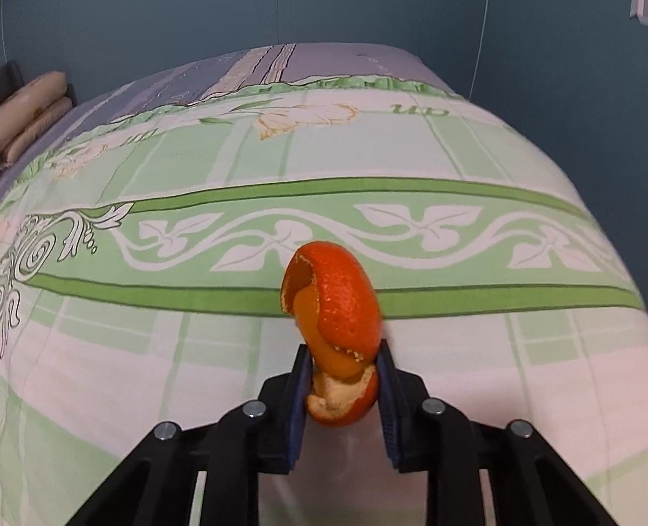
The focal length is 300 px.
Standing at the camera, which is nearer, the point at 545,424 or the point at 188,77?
the point at 545,424

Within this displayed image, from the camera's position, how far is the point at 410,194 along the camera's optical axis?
182mm

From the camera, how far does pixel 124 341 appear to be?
140 mm

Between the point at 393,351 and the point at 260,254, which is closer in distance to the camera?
the point at 393,351

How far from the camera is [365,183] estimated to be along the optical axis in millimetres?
193

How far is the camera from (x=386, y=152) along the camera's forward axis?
0.22 meters

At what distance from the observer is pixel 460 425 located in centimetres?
6.5

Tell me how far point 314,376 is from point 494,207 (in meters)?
0.15

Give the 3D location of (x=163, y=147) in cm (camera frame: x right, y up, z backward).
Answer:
(-17.8, 12.9, -27.6)

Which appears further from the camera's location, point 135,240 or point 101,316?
point 135,240

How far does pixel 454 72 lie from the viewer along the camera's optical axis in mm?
1028

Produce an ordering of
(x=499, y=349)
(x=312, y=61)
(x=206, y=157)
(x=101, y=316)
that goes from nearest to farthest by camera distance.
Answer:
(x=499, y=349), (x=101, y=316), (x=206, y=157), (x=312, y=61)

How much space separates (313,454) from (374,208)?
0.454 feet

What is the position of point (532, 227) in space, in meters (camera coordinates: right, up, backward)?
(0.134, 0.025, -0.156)

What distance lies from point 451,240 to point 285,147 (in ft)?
0.51

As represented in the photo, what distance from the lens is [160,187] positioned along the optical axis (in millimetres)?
227

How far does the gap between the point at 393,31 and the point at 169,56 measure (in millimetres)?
996

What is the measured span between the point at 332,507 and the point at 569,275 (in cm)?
17.5

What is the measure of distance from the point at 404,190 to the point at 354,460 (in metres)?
0.16

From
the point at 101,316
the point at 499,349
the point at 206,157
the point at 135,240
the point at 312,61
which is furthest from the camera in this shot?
the point at 312,61

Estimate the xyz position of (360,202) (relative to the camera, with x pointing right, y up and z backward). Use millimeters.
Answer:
(22, 38, -182)

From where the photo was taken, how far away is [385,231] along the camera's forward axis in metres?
0.17

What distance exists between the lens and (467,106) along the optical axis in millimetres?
294
